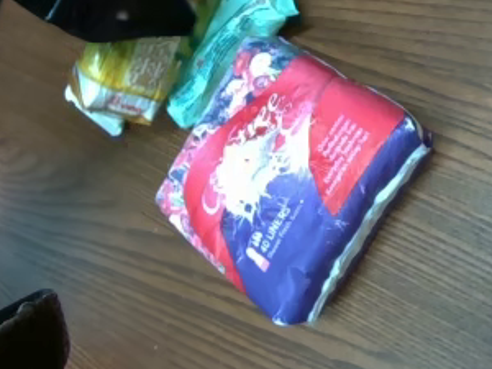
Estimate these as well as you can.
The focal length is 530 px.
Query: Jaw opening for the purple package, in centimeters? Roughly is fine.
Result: 12 cm.
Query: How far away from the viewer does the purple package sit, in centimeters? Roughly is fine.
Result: 28 cm.
